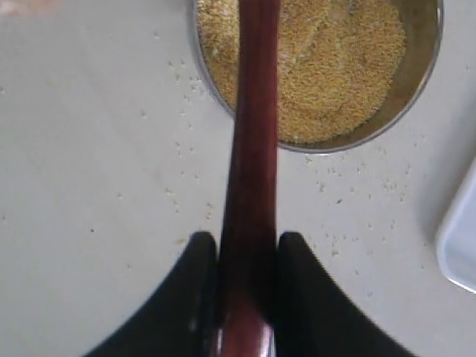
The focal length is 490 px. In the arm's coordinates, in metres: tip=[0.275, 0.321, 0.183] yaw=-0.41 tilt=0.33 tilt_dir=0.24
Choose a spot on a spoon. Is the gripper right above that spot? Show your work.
Spoon: at (255, 70)
Where the gripper would land: (246, 267)
Error right in the picture ≈ 0.000 m
Error up in the picture ≈ 0.048 m
Picture right, in the arm's axes = (cos(yaw), sin(yaw)) = (cos(-0.41), sin(-0.41)) = (0.917, -0.399)
Picture up, in the arm's axes = (-sin(yaw), cos(yaw)) = (0.399, 0.917)
Move = error right × picture right + error up × picture up = 0.000 × (0.917, -0.399) + 0.048 × (0.399, 0.917) = (0.019, 0.044) m
Target = tip + move = (0.275, 0.321) + (0.019, 0.044) = (0.294, 0.365) m
Length of the move = √(0.019² + 0.044²) = 0.048 m
Lined up (within 0.02 m)? 0.048 ≥ 0.02, so no
